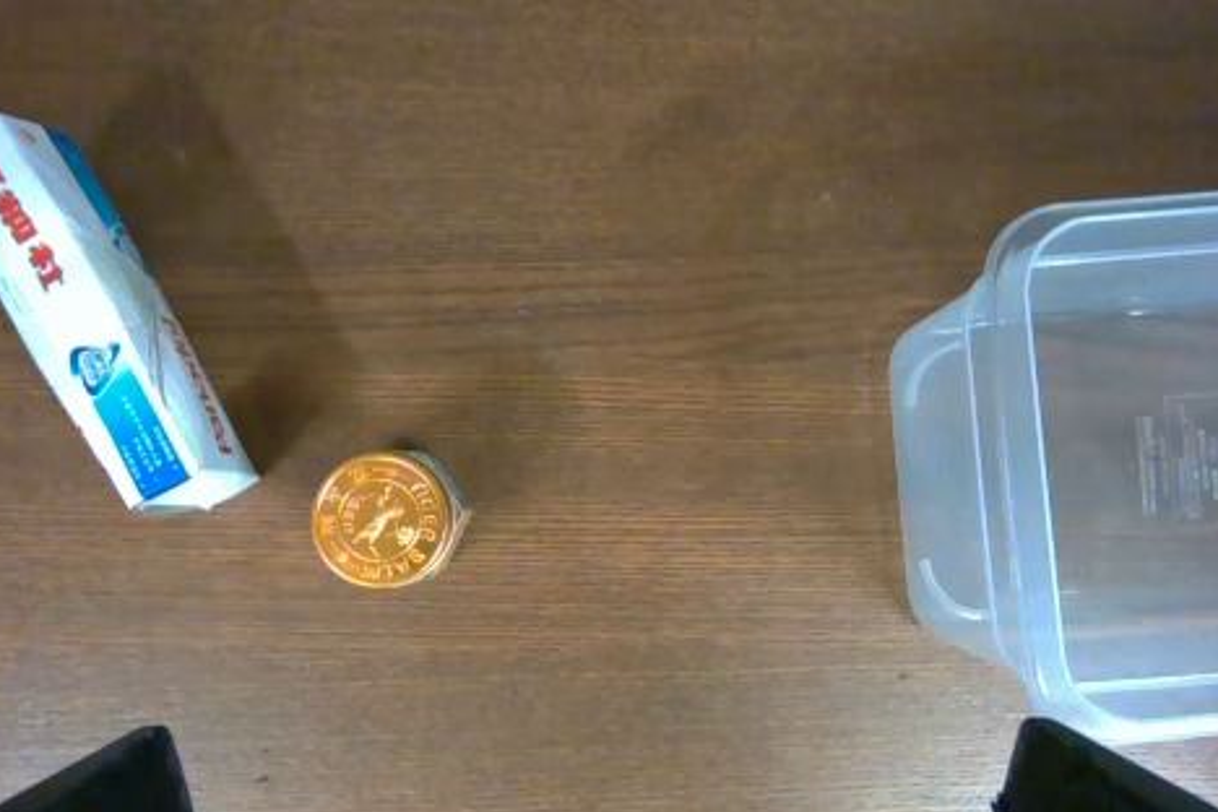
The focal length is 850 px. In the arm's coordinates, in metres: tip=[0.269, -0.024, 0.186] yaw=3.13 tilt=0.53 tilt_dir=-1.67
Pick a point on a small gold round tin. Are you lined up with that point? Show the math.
Small gold round tin: pixel (389, 508)
Spot straight below the gripper: (573, 609)
Offset right in the image ~ -0.052 m
Offset up in the image ~ 0.033 m
Image right, in the arm's axes = (cos(yaw), sin(yaw)) = (cos(3.13), sin(3.13)) = (-1.000, 0.012)
Image up, in the arm's axes = (-sin(yaw), cos(yaw)) = (-0.012, -1.000)
Move = offset right * image right + offset up * image up = -0.052 * (-1.000, 0.012) + 0.033 * (-0.012, -1.000) = (0.052, -0.034) m
New position = tip + move = (0.269, -0.024) + (0.052, -0.034) = (0.321, -0.058) m
Length of the move = sqrt(0.052**2 + (-0.034)**2) = 0.062 m
Lined up (within 0.02 m)? 0.062 >= 0.02, so no
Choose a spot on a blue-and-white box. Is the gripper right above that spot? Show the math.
Blue-and-white box: pixel (71, 282)
Spot straight below the gripper: (573, 609)
Offset right in the image ~ -0.146 m
Offset up in the image ~ 0.097 m
Image right, in the arm's axes = (cos(yaw), sin(yaw)) = (cos(3.13), sin(3.13)) = (-1.000, 0.012)
Image up, in the arm's axes = (-sin(yaw), cos(yaw)) = (-0.012, -1.000)
Move = offset right * image right + offset up * image up = -0.146 * (-1.000, 0.012) + 0.097 * (-0.012, -1.000) = (0.145, -0.099) m
New position = tip + move = (0.269, -0.024) + (0.145, -0.099) = (0.414, -0.123) m
Length of the move = sqrt(0.145**2 + (-0.099)**2) = 0.176 m
Lined up (within 0.02 m)? 0.176 >= 0.02, so no
